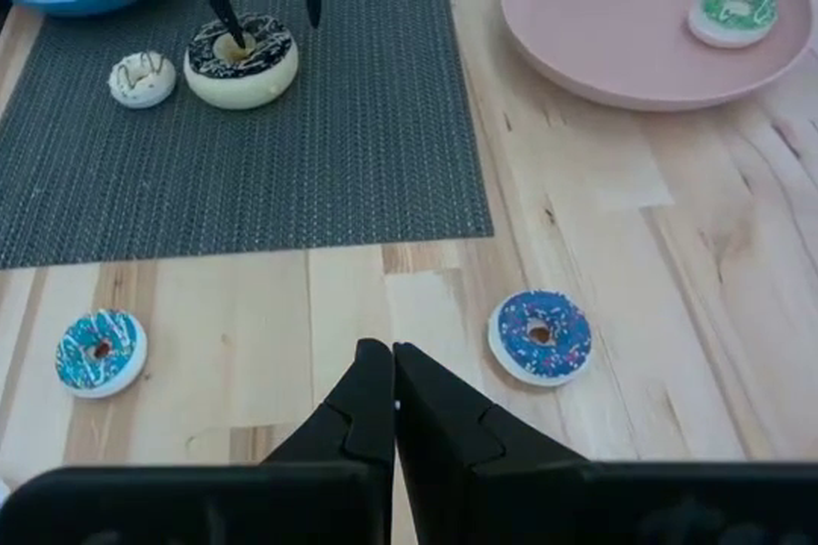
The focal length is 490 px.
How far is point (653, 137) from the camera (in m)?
0.311
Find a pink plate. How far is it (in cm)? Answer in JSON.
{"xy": [617, 47], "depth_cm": 34.3}
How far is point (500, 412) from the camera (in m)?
0.072
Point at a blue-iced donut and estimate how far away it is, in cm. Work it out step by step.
Location: (102, 350)
Opposite edges: (56, 354), (144, 354)
Apparent span = 144 - 56 = 88 px
True span ≈ 4.6 cm
Depth = focal length × true span / apparent span = 490 × 4.6 / 88 = 25.6 cm
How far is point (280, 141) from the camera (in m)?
0.341
